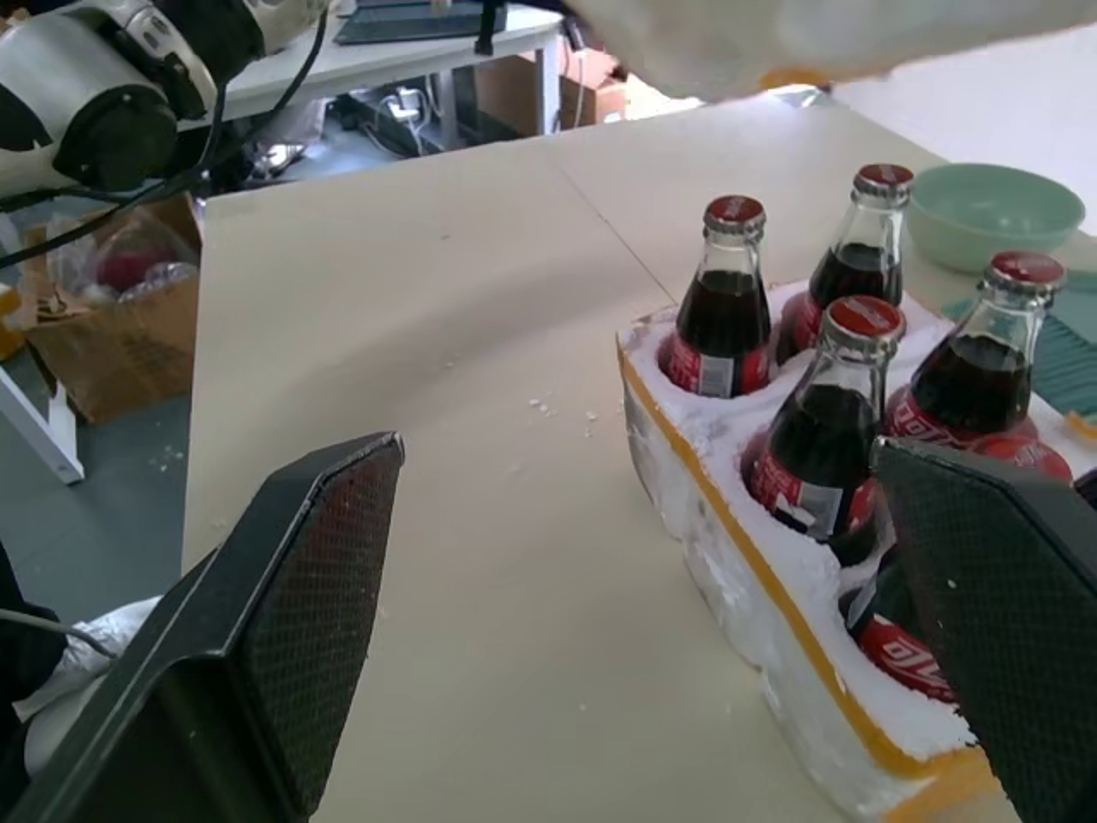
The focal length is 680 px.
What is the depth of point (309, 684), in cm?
6.8
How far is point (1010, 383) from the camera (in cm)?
27.9
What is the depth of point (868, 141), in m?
0.776
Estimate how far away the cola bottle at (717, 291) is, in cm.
33.5
